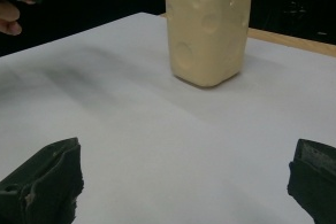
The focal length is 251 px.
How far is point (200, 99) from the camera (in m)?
0.310
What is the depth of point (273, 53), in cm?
38.8
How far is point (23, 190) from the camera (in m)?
0.062
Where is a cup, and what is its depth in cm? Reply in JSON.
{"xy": [209, 39], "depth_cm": 27.9}
